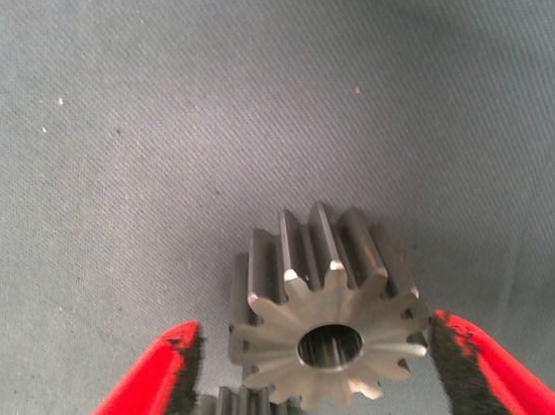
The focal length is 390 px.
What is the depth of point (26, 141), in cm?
9.1
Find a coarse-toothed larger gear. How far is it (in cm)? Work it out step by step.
Location: (330, 315)
Edge pixels: (232, 302), (426, 311)
Apparent size = √((426 - 232)² + (311 - 302)²) = 194 px
True size ≈ 4.3 cm
Depth = focal length · true size / apparent size = 390 · 4.3 / 194 = 8.6 cm
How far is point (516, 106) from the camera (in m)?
0.095
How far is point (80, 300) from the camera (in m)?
0.116
